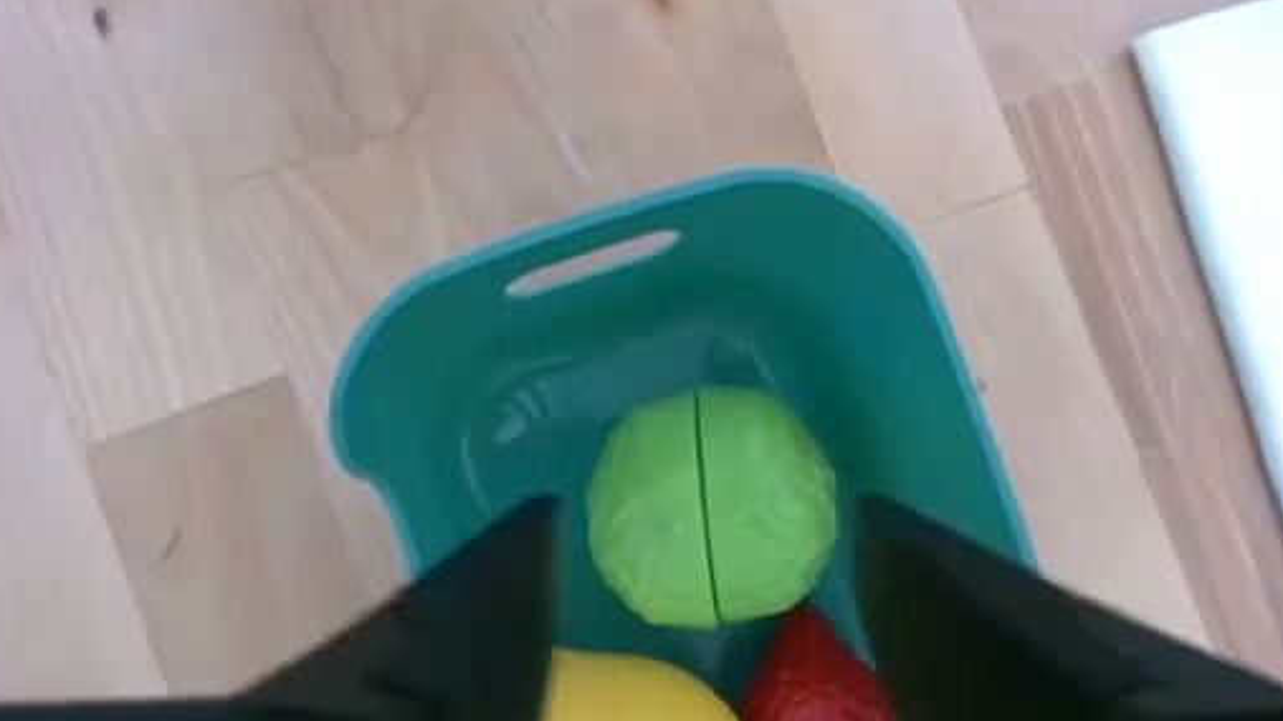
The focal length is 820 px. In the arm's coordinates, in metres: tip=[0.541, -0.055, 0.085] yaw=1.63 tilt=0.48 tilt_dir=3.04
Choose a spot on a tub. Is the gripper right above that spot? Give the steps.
Tub: pixel (368, 413)
Where the gripper would land: (670, 526)
Gap right in the picture: about -0.055 m
Gap up in the picture: about 0.020 m
Picture right, in the arm's axes = (cos(yaw), sin(yaw)) = (cos(1.63), sin(1.63)) = (-0.059, 0.998)
Picture up, in the arm's axes = (-sin(yaw), cos(yaw)) = (-0.998, -0.059)
Move = gap right * picture right + gap up * picture up = -0.055 * (-0.059, 0.998) + 0.020 * (-0.998, -0.059) = (-0.017, -0.056) m
Target = tip + move = (0.541, -0.055) + (-0.017, -0.056) = (0.524, -0.111) m
Distance to move = sqrt((-0.017)^2 + (-0.056)^2) = 0.059 m
Lined up (within 0.02 m)? 0.059 >= 0.02, so no
